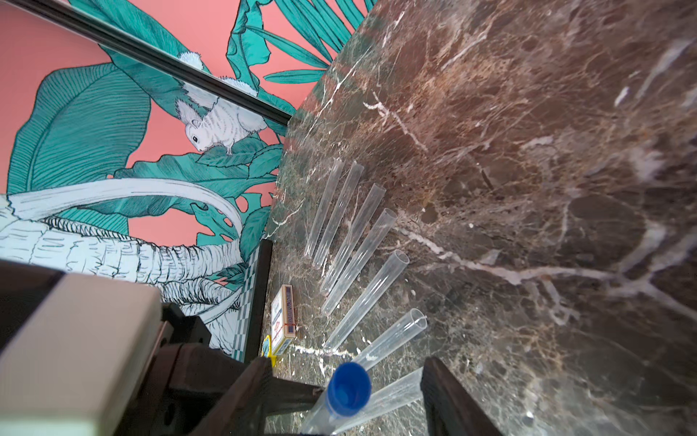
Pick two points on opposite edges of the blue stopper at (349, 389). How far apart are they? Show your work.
True size ≈ 1.7 cm
Opposite edges: (330, 380), (368, 399)
Apparent size = √((368 - 330)² + (399 - 380)²) = 42 px
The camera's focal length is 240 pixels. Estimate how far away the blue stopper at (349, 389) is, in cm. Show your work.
Distance from the camera = focal length × true size / apparent size = 240 × 1.7 / 42 = 9.7 cm
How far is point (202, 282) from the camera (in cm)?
65.6
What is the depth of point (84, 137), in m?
0.551
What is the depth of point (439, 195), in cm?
19.5
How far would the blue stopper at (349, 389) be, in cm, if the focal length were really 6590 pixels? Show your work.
Distance from the camera = focal length × true size / apparent size = 6590 × 1.7 / 42 = 266.7 cm
